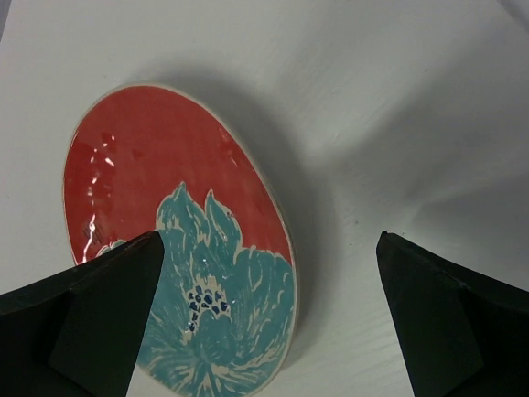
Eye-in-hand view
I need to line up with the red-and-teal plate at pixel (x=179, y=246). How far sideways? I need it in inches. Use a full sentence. Measured left/right from the fingertips, the red-and-teal plate at pixel (x=179, y=246) sits 2.3 inches to the left.
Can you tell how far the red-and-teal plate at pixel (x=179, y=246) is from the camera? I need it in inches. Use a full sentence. The red-and-teal plate at pixel (x=179, y=246) sits 9.5 inches from the camera.
